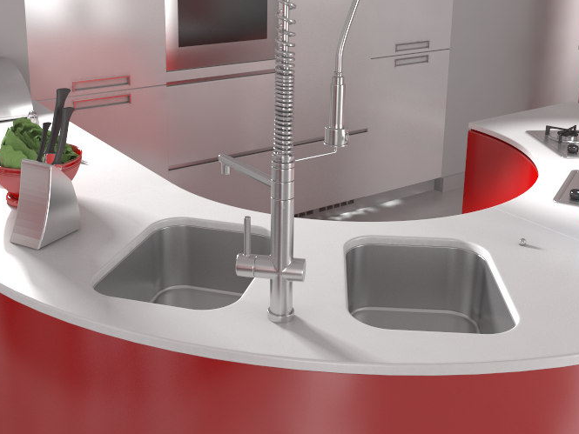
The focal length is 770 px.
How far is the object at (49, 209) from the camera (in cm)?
173.0
